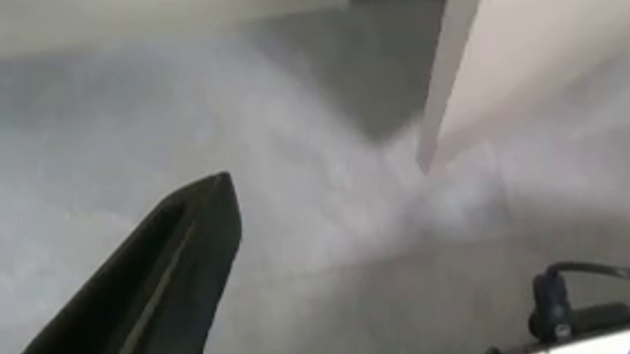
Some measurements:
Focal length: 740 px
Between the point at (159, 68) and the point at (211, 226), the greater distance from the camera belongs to the point at (159, 68).
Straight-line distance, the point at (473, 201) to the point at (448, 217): 3.0 centimeters.
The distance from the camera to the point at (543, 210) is 72.5 centimeters.
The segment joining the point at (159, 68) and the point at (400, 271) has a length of 31.0 centimeters.
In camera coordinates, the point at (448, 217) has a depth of 73.3 centimeters.
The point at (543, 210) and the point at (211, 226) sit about 60.1 centimeters from each other.
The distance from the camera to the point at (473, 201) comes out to 73.3 centimeters.
